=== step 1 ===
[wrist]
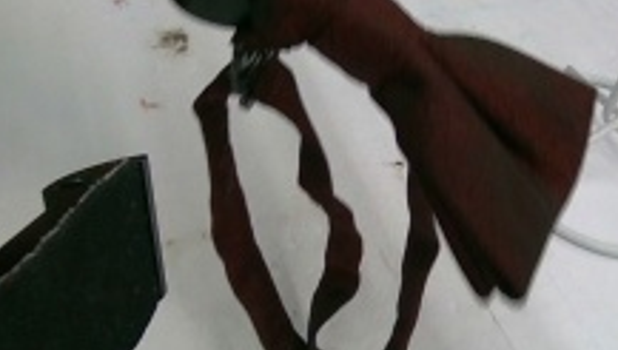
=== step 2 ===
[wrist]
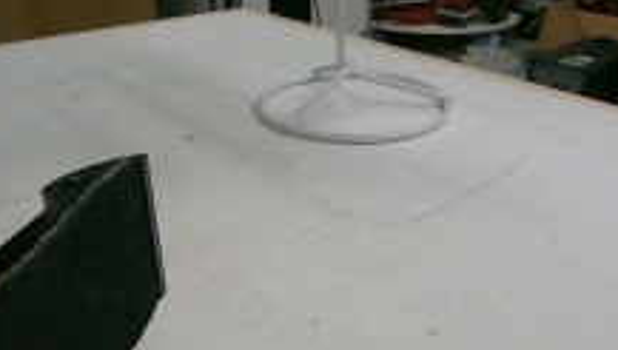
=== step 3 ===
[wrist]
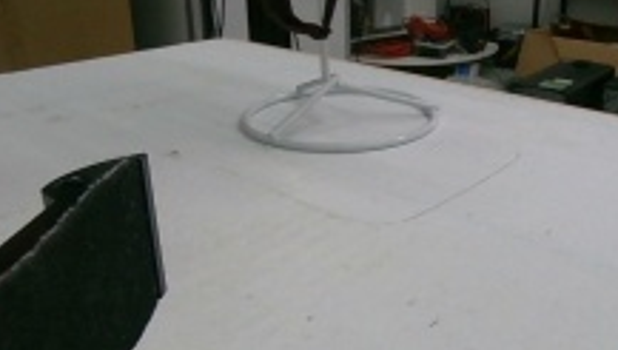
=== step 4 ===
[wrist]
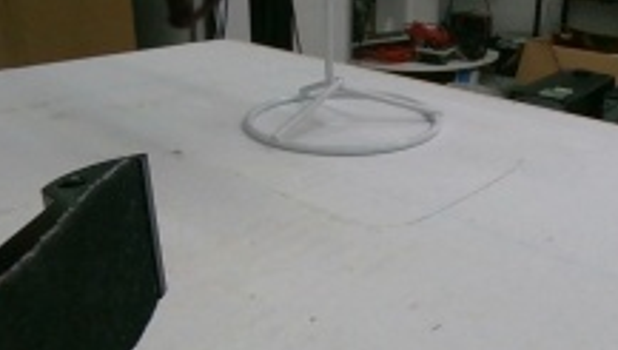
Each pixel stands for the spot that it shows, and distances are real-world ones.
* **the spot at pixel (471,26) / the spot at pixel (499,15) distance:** 269 mm
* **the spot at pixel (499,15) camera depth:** 3337 mm
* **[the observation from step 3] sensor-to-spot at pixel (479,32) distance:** 3192 mm
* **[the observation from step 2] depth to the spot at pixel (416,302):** 241 mm
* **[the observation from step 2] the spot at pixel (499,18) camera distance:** 3081 mm
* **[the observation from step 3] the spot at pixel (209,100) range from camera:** 501 mm
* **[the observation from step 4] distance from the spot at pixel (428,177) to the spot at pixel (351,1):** 2715 mm
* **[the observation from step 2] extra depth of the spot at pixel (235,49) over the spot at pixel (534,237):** 314 mm
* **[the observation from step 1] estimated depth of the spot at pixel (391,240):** 293 mm
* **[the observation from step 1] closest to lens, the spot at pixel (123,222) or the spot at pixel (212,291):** the spot at pixel (123,222)
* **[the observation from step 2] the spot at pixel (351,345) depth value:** 222 mm
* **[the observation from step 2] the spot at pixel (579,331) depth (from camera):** 221 mm
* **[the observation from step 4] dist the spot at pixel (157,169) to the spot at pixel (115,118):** 118 mm
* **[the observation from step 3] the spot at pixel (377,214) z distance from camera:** 300 mm
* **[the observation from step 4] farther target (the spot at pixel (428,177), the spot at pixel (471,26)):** the spot at pixel (471,26)
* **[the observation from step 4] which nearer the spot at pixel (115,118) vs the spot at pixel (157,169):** the spot at pixel (157,169)
